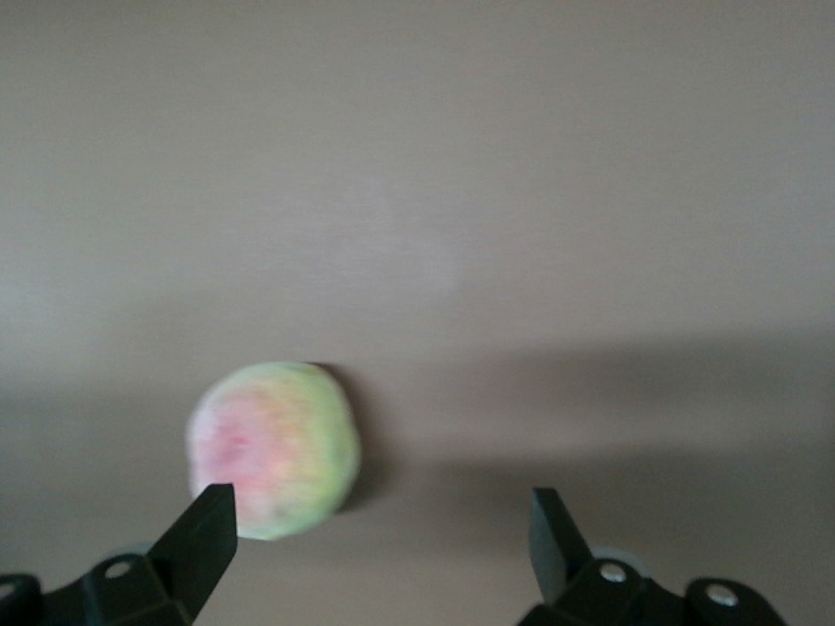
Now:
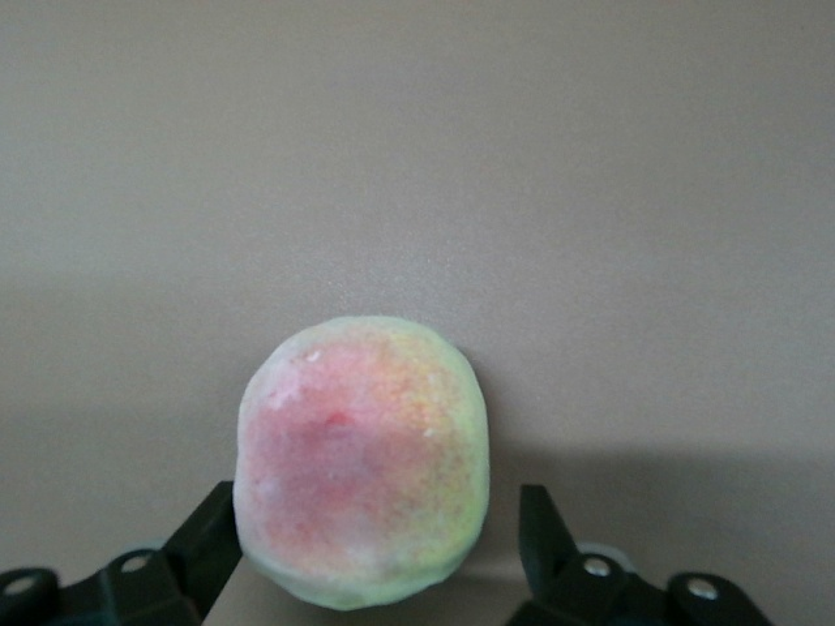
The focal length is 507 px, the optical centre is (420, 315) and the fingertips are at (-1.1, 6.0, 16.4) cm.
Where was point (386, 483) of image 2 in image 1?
[270, 472]
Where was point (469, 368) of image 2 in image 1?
[329, 387]
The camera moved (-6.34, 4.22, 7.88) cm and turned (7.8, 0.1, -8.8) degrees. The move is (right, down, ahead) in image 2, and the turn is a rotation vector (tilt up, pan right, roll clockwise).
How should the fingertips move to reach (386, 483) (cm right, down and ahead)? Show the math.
In image 1: (270, 472)
Lens distortion: small
Corrected for the turn = (270, 472) rotated by (-7.8, -0.1, 8.8) degrees = (233, 524)
Shift in x = 233 − 386 = -153 px
Pixels from centre = 233 − 420 = -187 px
Depth = (focal length × move right − pixels from centre × move ahead) ÷ shift = (507 × (-6.34) − (-187) × 7.88) ÷ (-153) = (-3214.38 − (-1473.56)) ÷ (-153) = -1740.82 ÷ (-153) = 11.4 cm
Right of the camera = (x − centre x) × depth ÷ focal length = (386 − 420) × 11.4 ÷ 507 = -0.8 cm
Down from the camera = (y − centre y) × depth ÷ focal length = (483 − 315) × 11.4 ÷ 507 = 3.8 cm
From the fingertips = (right, down, depth) − fingertips = (-0.8, 3.8, 11.4) − (-1.1, 6.0, 16.4) = (0.3, -2.2, -5.0) cm
Would the fingertips close on that exact spot? no
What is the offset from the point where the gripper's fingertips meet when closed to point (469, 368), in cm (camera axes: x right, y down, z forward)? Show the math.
In image 1: (329, 387)
Lens distortion: small
Corrected for the turn = (329, 387) rotated by (-7.8, -0.1, 8.8) degrees = (310, 444)
Shift in x = 310 − 469 = -159 px
Pixels from centre = 310 − 420 = -110 px
Depth = (focal length × move right − pixels from centre × move ahead) ÷ shift = (507 × (-6.34) − (-110) × 7.88) ÷ (-159) = (-3214.38 − (-866.8)) ÷ (-159) = -2347.58 ÷ (-159) = 14.8 cm
Right of the camera = (x − centre x) × depth ÷ focal length = (469 − 420) × 14.8 ÷ 507 = 1.4 cm
Down from the camera = (y − centre y) × depth ÷ focal length = (368 − 315) × 14.8 ÷ 507 = 1.5 cm
From the fingertips = (right, down, depth) − fingertips = (1.4, 1.5, 14.8) − (-1.1, 6.0, 16.4) = (2.5, -4.5, -1.6) cm
Would the fingertips close on that exact spot? no
